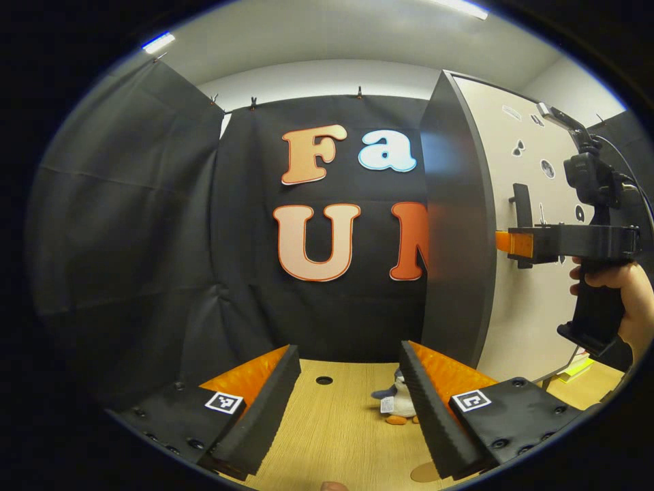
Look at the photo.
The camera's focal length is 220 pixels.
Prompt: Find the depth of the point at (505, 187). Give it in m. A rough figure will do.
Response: 0.25 meters.

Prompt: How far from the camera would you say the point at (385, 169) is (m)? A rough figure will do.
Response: Approximately 0.78 meters.

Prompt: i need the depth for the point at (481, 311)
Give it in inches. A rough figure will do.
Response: Depth: 11 inches.

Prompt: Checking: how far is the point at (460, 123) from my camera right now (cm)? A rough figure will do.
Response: I'd estimate 30 centimeters.

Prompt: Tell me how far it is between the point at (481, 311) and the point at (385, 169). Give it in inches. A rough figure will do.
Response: The distance is about 27 inches.

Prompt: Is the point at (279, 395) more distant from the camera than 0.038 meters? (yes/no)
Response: Yes.

